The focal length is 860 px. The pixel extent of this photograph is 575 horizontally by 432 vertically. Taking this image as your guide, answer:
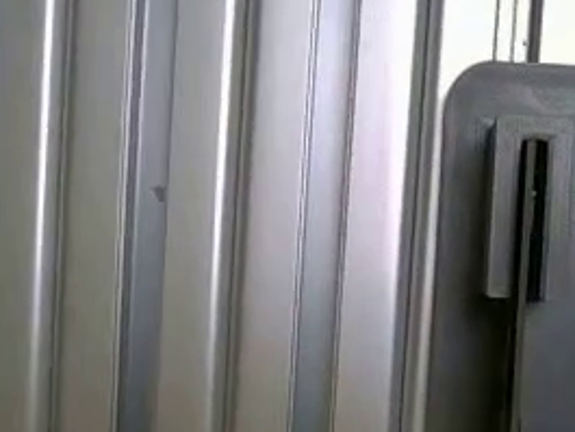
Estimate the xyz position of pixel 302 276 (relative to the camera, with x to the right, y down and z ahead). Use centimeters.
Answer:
(0.4, 1.4, 19.4)

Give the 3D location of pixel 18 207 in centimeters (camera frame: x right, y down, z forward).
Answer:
(-5.9, -0.1, 20.4)

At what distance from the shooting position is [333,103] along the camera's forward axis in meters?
0.20

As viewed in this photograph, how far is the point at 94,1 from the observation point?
0.672ft

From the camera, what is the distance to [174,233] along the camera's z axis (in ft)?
0.65

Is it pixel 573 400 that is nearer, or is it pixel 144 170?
pixel 573 400

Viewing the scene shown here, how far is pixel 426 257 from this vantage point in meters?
0.19

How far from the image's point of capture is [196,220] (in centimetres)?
19.8

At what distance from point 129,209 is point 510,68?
9.0cm

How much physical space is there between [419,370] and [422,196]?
39 mm

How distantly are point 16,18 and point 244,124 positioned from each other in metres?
0.06

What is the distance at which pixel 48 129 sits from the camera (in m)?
0.20

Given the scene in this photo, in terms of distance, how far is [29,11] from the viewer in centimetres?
20.6

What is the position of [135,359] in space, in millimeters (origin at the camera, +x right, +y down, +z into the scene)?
(-34, 33, 199)

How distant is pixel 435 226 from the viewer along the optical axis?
188 millimetres

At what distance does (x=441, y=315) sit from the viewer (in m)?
0.18

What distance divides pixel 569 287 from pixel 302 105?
2.81 inches

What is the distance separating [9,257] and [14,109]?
0.03 m

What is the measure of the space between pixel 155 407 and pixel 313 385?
3.6 cm
